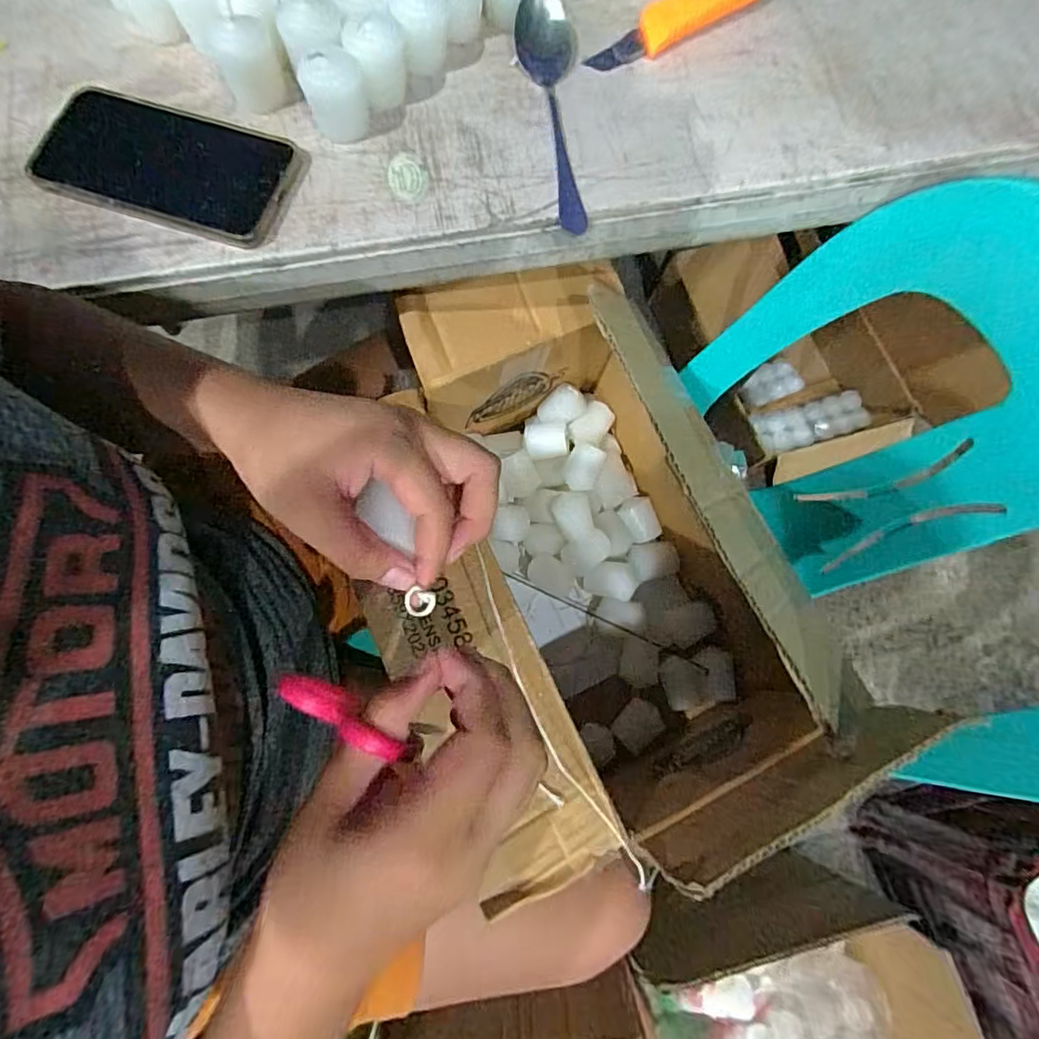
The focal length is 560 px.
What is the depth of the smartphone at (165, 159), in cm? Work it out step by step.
Opposite edges: (47, 128), (287, 200)
Actual size parallel to the image plane ≈ 15.9 cm
Size in the image = √((287 − 47)² + (200 − 128)²) = 251 px
Distance = focal length × actual size / size in the image = 560 × 15.9 / 251 = 35.5 cm
